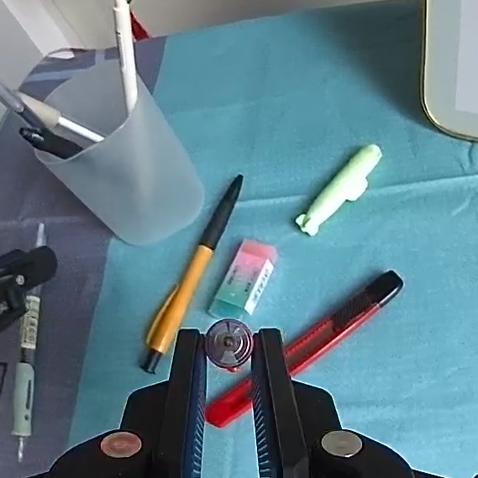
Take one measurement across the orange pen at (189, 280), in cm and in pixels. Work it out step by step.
Actual span ~ 12.7 cm
Opposite edges: (143, 367), (242, 183)
Span in the image = sqrt((242 - 143)**2 + (367 - 183)**2) = 209 px
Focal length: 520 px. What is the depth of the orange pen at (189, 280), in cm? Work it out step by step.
Depth = focal length * actual span / span in the image = 520 * 12.7 / 209 = 31.6 cm
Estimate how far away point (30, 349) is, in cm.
31.0
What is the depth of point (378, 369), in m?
0.241
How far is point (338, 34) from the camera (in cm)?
38.0
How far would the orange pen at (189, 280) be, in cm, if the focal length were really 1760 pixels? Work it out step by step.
Depth = focal length * actual span / span in the image = 1760 * 12.7 / 209 = 106.9 cm
